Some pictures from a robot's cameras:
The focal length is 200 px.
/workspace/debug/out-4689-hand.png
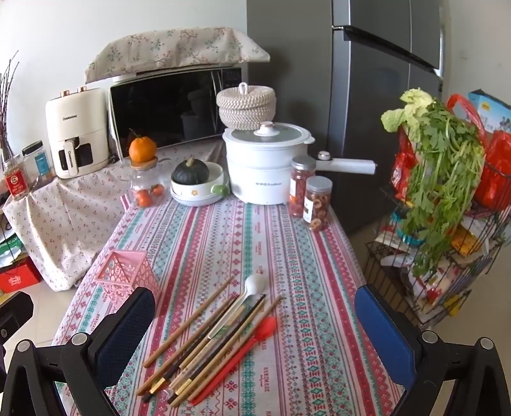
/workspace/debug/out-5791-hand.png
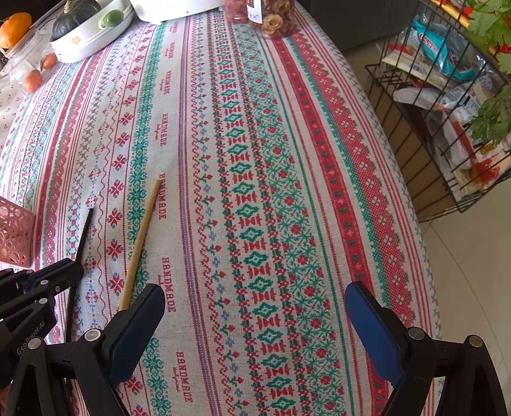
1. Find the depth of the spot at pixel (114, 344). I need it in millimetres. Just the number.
60
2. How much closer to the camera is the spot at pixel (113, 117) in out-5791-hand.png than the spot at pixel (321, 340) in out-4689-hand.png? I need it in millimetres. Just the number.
106
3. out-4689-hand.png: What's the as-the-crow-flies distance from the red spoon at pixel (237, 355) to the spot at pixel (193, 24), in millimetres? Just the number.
1201
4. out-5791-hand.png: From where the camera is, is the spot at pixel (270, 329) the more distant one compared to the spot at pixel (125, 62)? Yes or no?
no
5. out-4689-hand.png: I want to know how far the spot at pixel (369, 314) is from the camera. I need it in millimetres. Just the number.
88
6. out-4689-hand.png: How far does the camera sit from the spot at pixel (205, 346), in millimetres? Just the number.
319
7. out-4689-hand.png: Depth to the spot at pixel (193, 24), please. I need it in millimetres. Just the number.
787
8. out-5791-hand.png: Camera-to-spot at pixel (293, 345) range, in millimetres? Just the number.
139
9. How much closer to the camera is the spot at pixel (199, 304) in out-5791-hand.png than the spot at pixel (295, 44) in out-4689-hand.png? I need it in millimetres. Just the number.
531
